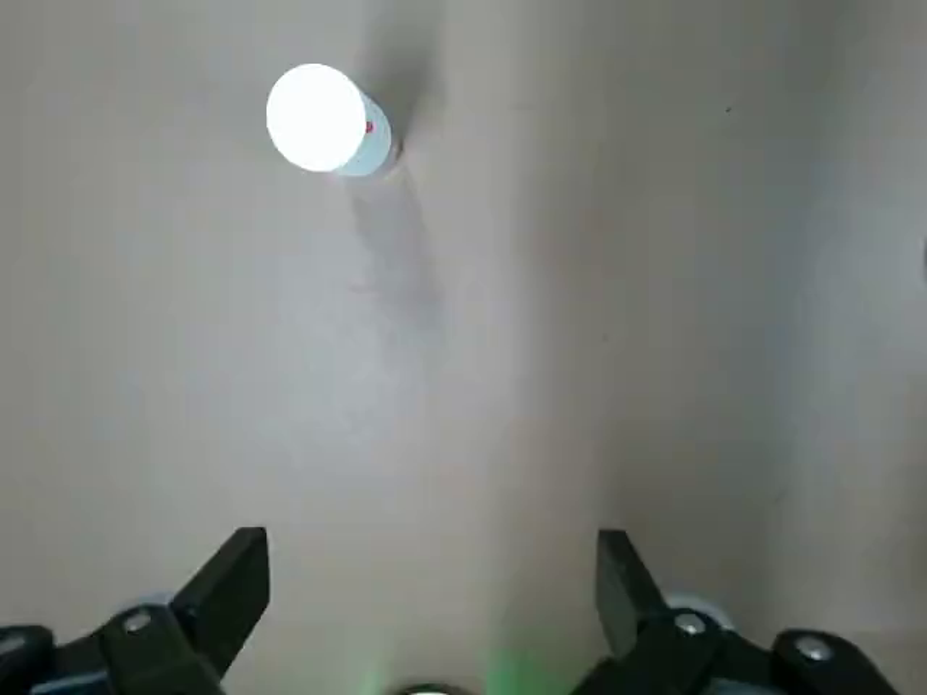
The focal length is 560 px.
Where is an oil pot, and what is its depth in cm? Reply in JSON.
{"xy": [320, 119], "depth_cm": 32.9}
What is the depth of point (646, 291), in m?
0.54
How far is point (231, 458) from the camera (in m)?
0.58
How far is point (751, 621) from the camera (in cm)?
63.9
